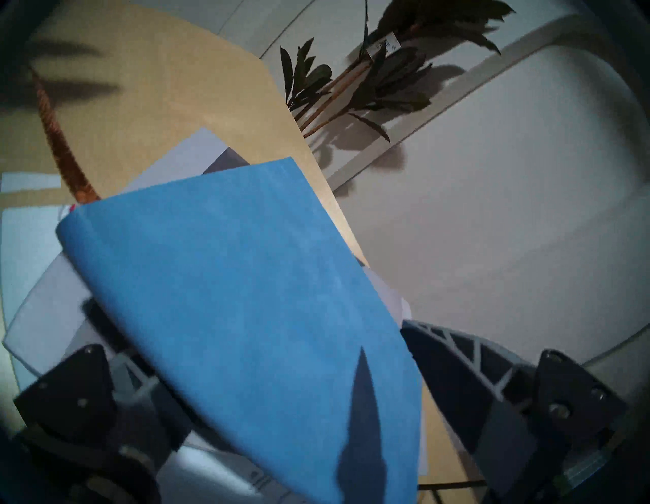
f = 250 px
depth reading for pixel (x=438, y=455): 0.3 m.
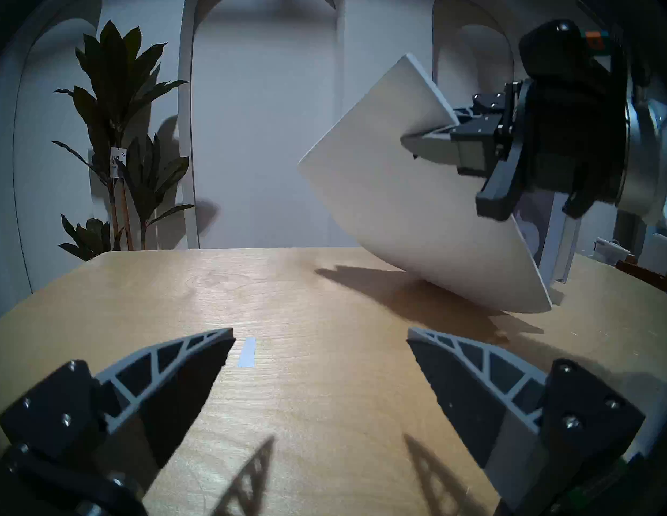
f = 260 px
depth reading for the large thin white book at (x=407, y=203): 0.3 m.
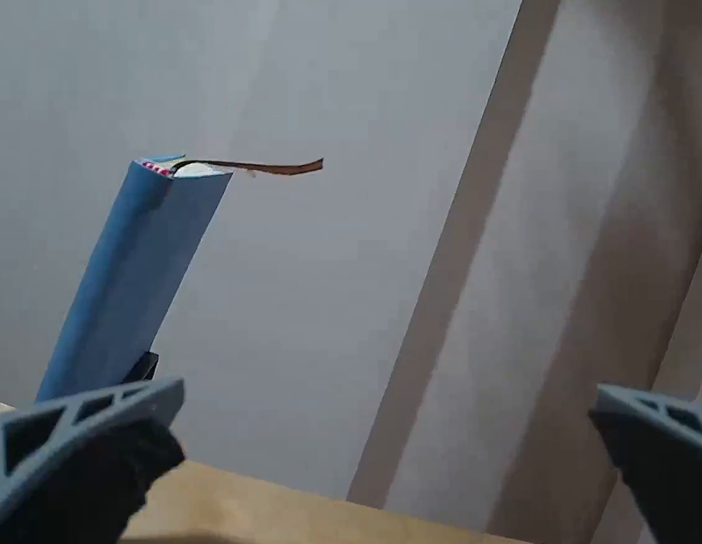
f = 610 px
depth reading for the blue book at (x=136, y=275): 0.2 m.
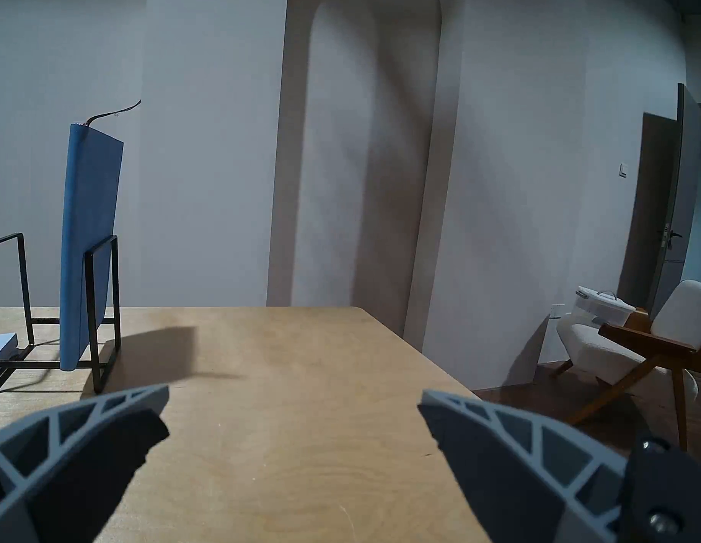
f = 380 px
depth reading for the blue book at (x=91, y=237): 0.3 m.
